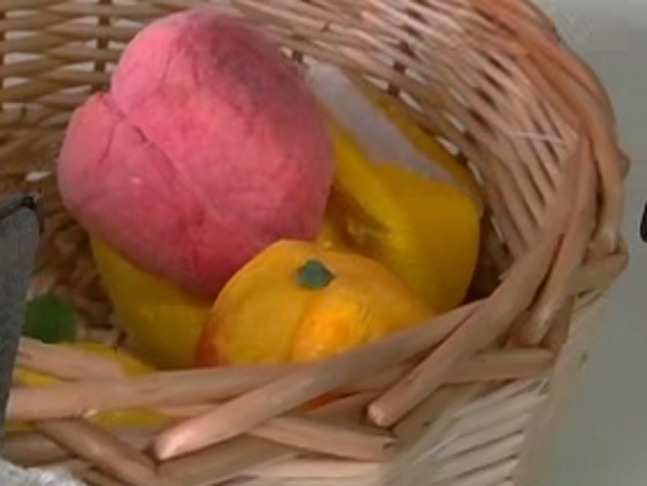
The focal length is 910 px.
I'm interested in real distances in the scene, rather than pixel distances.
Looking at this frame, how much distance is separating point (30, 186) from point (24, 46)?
1.75 inches

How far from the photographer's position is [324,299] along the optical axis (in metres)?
0.163

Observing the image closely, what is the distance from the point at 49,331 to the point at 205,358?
0.087 metres

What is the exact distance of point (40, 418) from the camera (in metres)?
0.123

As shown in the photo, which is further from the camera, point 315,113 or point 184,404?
point 315,113

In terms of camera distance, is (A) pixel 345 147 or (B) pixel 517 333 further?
(A) pixel 345 147

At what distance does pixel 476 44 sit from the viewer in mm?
248

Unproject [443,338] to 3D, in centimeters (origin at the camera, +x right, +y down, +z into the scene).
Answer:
(1.8, 1.4, 14.2)

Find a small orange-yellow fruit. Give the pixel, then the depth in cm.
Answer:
[297,301], 16.4 cm

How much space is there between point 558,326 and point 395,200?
87 mm

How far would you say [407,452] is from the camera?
140mm

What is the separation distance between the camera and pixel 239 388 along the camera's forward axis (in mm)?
129

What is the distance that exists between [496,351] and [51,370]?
68 mm

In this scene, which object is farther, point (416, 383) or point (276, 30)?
point (276, 30)

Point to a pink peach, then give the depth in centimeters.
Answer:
(198,168), 19.8 centimeters

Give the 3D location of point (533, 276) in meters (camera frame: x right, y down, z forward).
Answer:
(0.034, 0.005, 0.152)

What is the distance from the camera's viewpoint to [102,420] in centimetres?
12.7

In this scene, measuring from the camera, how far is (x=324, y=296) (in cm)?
16.3

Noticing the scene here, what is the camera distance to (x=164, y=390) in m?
0.127
